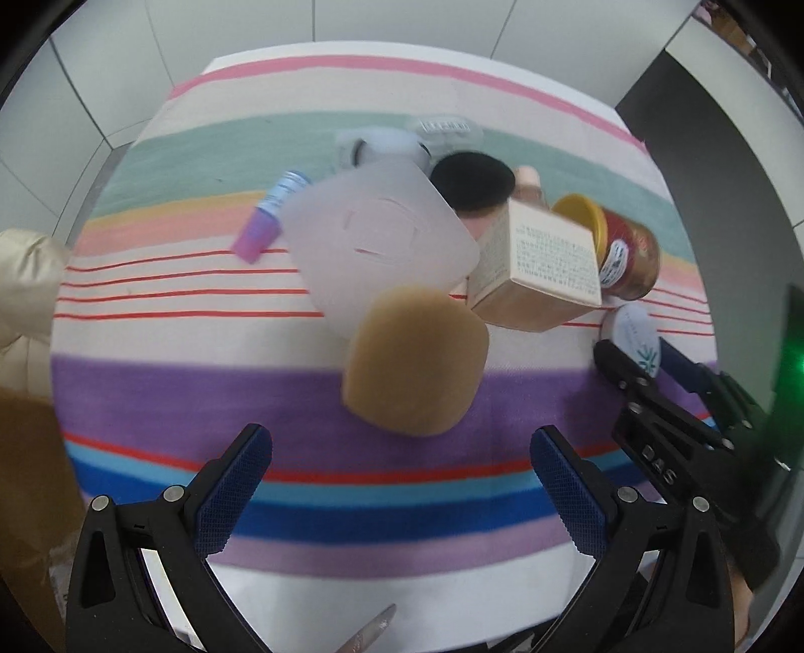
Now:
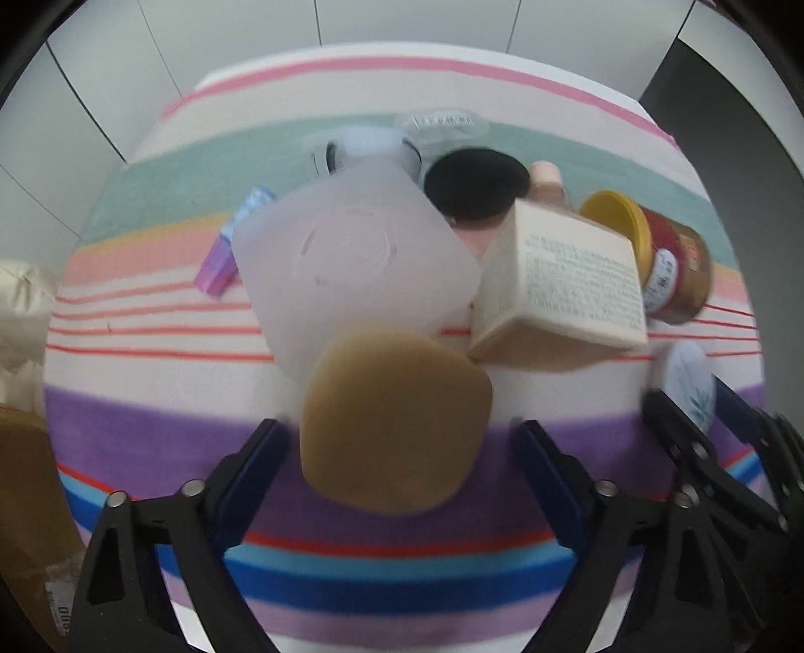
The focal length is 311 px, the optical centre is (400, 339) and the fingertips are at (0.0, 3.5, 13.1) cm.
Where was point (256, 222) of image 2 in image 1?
[301, 201]
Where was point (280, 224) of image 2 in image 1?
[323, 204]
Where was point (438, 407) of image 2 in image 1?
[456, 346]
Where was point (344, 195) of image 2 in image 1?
[376, 185]
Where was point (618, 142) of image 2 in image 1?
[592, 149]
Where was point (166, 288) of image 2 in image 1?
[197, 255]
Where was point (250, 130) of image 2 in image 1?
[269, 118]
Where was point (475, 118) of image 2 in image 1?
[471, 125]
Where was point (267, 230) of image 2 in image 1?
[312, 208]
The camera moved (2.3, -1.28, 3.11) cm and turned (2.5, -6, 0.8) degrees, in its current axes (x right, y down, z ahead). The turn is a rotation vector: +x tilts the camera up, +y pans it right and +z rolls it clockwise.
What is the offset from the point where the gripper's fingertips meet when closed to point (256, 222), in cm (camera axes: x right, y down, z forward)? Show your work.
Same point in image 1: (301, 201)
Lens distortion: too large to triangulate
Estimated depth ≈ 11.2 cm
Right of the camera ≈ -5.9 cm
Down from the camera ≈ -4.8 cm
Offset = (right, down, depth) − fingertips = (-5.9, -4.8, 11.2) − (0.0, 3.5, 13.1) = (-5.9, -8.3, -1.9) cm
Is that point where the fingertips would close? no
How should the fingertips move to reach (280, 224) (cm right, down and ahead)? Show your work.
Same point in image 1: (323, 204)
Lens distortion: large, but it mostly cancels out here
Without the rotation = (323, 204) rotated by (-2.5, 6, -0.8) degrees = (356, 223)
Disparity in x = 356 − 280 = 76 px
Pixels from centre = 356 − 400 = -44 px
Depth = (focal length × move right − pixels from centre × move ahead) ÷ disparity = (311 × 2.3 − (-44) × 3.11) ÷ 76 = (715.3 − (-136.84)) ÷ 76 = 852.14 ÷ 76 = 11.2 cm
Right of the camera ≈ -4.8 cm
Down from the camera ≈ -4.6 cm
Offset = (right, down, depth) − fingertips = (-4.8, -4.6, 11.2) − (0.0, 3.5, 13.1) = (-4.8, -8.1, -1.9) cm
Is that point where the fingertips would close? no
